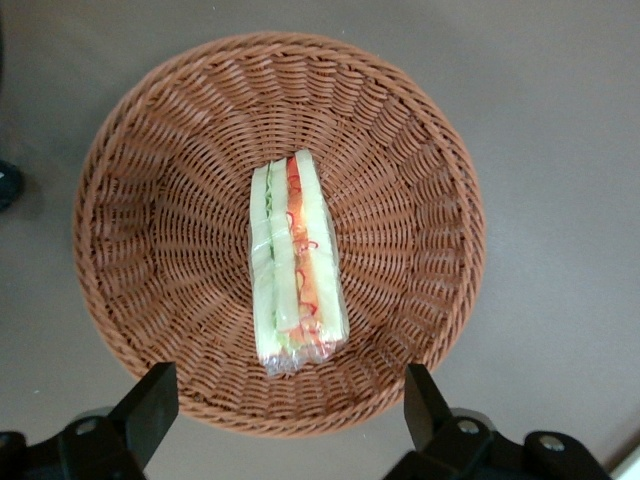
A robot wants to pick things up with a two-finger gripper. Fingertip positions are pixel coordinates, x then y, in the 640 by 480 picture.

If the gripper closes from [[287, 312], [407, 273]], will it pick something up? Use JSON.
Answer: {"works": false, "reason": "finger_hits_object"}

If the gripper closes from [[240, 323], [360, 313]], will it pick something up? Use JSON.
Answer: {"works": true}

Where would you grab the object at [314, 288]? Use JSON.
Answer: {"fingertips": [[237, 311], [358, 273]]}

